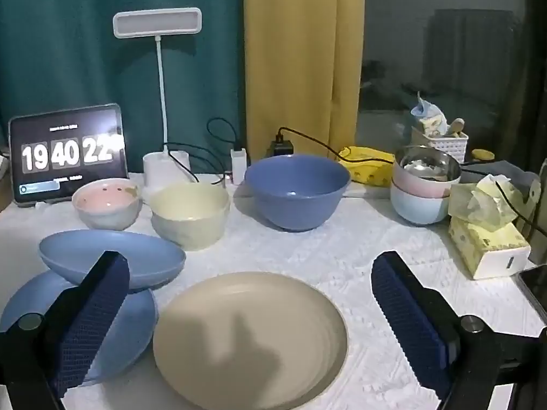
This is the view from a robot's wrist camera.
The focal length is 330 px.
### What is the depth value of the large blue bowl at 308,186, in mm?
574 millimeters.

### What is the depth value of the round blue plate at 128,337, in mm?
297 millimeters.

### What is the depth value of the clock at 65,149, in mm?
583 millimeters.

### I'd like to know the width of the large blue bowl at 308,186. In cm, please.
13.2 centimeters.

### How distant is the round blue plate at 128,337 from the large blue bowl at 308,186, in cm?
38.7 centimeters.

